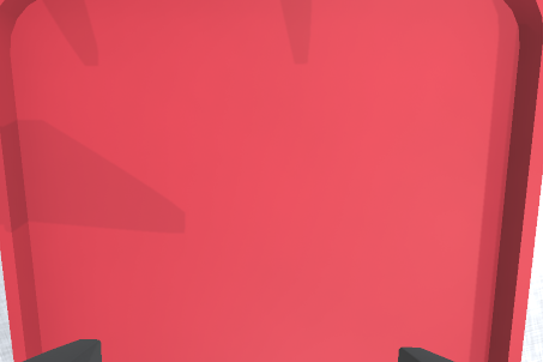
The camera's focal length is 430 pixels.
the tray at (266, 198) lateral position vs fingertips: 0.9 cm right
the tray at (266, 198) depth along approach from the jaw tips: 10.4 cm
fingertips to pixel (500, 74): 19.7 cm
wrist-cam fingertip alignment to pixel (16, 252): 12.3 cm left; 1.3 cm up
